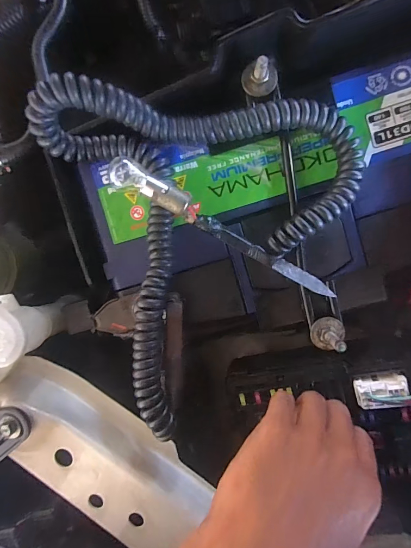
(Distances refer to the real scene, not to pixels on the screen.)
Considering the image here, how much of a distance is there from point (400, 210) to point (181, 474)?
274 mm

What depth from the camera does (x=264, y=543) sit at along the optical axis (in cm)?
16.1

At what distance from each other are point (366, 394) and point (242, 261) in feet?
0.472

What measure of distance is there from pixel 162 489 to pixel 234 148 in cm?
26.9

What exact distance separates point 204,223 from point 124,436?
0.185 m

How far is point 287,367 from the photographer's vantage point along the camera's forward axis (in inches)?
11.72

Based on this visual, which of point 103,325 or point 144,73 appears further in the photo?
point 144,73

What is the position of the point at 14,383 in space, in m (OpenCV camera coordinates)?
(-0.156, 0.089, 0.274)

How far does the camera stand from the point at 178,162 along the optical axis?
26.4cm

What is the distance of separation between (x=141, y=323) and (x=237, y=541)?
0.136 m

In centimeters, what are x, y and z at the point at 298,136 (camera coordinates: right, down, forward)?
(7.1, -10.6, 25.8)

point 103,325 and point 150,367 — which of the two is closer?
point 150,367

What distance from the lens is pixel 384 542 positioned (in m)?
0.301

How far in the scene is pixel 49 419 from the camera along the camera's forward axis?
10.21 inches

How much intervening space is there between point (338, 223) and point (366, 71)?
113mm

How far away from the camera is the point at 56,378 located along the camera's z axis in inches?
11.31

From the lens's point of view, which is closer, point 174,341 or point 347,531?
point 347,531

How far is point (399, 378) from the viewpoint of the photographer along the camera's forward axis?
10.36 inches

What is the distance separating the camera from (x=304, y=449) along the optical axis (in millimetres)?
192

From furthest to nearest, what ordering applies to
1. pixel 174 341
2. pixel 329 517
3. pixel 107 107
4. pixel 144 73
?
1. pixel 144 73
2. pixel 174 341
3. pixel 107 107
4. pixel 329 517

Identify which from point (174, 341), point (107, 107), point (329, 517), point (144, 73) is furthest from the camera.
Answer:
point (144, 73)

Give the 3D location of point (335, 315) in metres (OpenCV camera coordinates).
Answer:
(0.101, 0.032, 0.260)

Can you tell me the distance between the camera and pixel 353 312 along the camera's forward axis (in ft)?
1.265
